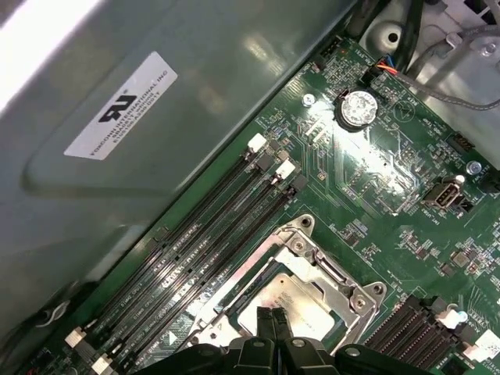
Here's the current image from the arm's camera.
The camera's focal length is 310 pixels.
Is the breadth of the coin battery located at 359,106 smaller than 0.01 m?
No.

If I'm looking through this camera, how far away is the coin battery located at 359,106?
17 cm.

